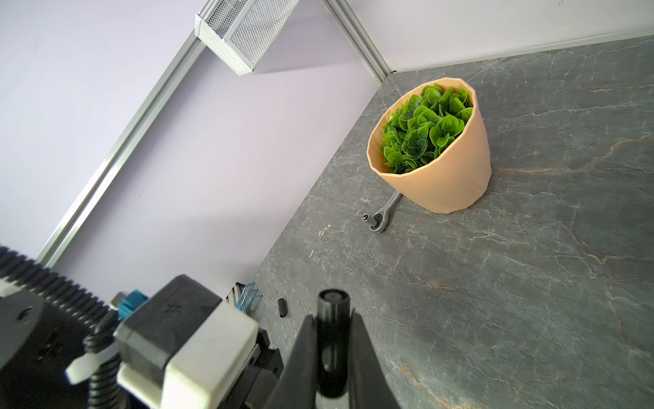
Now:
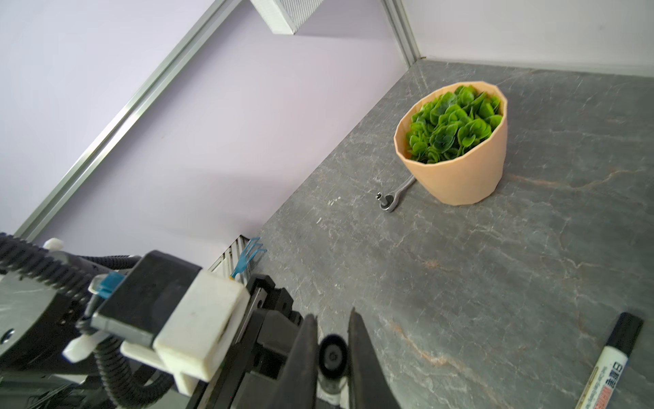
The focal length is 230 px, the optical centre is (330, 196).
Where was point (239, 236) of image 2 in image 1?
[235, 284]
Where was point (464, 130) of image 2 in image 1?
[436, 129]
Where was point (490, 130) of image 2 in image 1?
[463, 124]
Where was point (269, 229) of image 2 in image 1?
[263, 272]
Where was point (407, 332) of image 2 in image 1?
[419, 375]
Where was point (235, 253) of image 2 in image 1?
[232, 303]
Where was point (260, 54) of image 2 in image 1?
[229, 97]
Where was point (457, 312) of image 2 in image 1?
[473, 340]
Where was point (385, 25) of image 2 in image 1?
[350, 48]
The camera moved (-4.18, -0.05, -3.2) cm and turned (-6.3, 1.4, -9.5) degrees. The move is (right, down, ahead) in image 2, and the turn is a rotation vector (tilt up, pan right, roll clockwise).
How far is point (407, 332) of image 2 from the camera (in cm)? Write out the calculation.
Match in image 1: (419, 375)
Lens distortion: small, but non-square pixels can throw off triangulation
Depth by eye ≈ 31.6 cm
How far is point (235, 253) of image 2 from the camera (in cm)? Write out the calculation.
Match in image 1: (232, 303)
Lens distortion: small, but non-square pixels can throw off triangulation
Depth by eye ≈ 68.5 cm
